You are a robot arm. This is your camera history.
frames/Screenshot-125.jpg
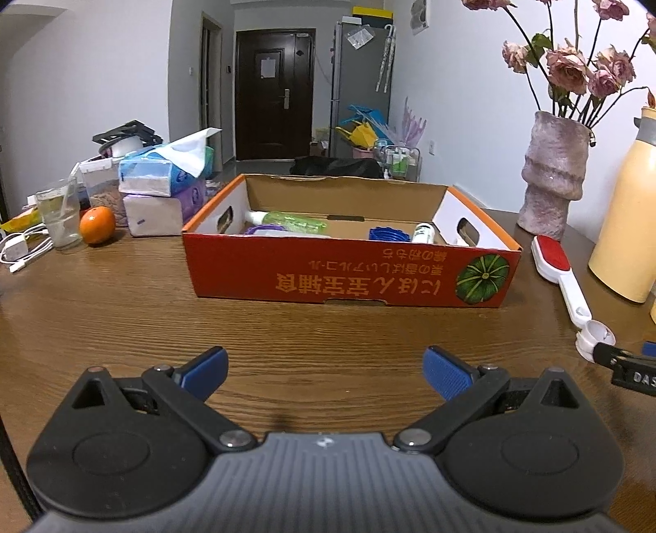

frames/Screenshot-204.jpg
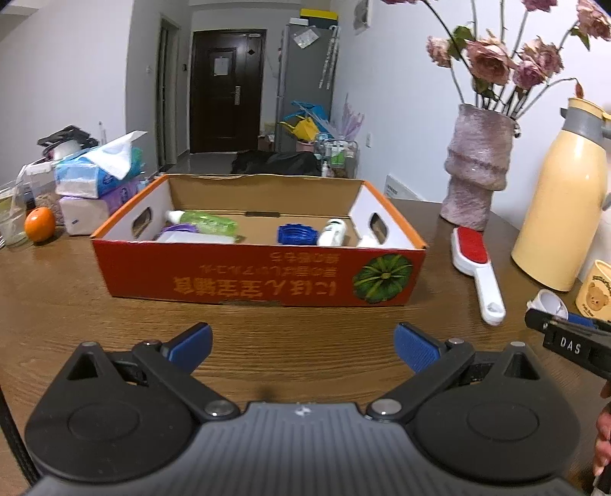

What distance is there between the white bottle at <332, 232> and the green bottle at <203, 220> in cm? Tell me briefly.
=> It's about 17.3 cm.
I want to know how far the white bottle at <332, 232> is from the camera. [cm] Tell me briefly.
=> 36.2 cm from the camera.
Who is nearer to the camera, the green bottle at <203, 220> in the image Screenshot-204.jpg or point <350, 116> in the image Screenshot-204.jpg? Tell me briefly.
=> The green bottle at <203, 220> in the image Screenshot-204.jpg.
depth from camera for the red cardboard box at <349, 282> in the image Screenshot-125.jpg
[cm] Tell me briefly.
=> That's 27.9 cm.
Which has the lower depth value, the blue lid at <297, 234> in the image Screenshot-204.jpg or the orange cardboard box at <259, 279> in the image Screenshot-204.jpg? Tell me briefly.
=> The orange cardboard box, it seems.
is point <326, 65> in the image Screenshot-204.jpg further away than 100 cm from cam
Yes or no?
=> yes
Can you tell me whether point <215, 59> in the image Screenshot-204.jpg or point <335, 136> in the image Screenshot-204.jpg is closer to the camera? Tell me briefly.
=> Point <335, 136> in the image Screenshot-204.jpg is nearer the lens.
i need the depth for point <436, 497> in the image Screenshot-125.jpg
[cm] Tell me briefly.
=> 4.0 cm or so.
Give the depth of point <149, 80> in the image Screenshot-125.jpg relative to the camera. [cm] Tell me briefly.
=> 191.6 cm from the camera.
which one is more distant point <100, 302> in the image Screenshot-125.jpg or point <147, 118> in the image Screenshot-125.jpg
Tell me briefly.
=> Looks like point <147, 118> in the image Screenshot-125.jpg.
